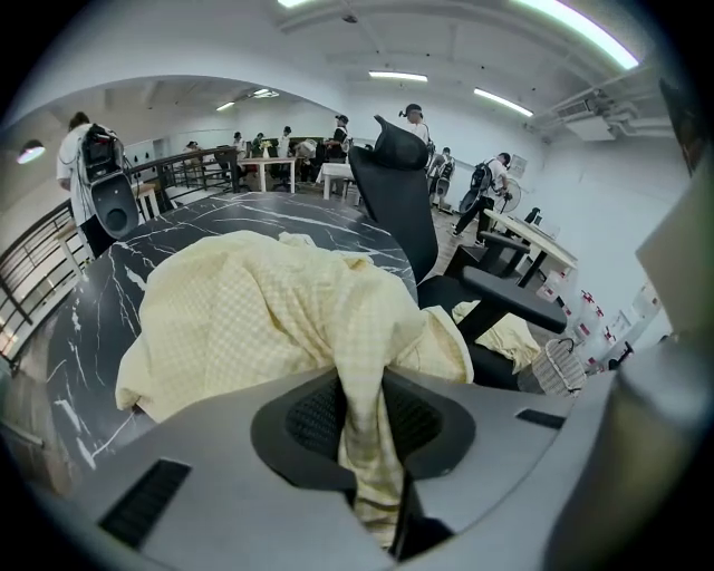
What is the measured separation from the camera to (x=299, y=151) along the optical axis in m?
3.415

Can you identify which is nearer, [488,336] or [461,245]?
[488,336]

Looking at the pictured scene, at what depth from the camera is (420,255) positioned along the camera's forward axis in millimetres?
738

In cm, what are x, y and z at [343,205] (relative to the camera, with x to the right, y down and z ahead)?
(-4.4, -25.9, 52.7)

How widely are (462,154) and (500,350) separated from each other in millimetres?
6080

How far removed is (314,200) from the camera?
53.4 centimetres

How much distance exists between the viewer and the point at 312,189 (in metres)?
4.137

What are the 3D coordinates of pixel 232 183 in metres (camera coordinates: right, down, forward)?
(-2.465, -2.006, 2.614)

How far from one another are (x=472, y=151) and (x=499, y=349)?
613.4 centimetres

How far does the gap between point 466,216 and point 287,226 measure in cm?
351.2

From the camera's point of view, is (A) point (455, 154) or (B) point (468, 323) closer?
(B) point (468, 323)

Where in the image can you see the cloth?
[244,318]

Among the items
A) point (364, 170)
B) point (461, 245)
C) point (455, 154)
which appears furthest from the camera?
point (455, 154)

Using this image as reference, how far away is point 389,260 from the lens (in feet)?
1.059

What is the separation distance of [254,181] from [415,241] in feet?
16.673

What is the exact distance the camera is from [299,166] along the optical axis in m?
3.820

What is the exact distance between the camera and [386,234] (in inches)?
16.11

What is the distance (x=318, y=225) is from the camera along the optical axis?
1.257 ft
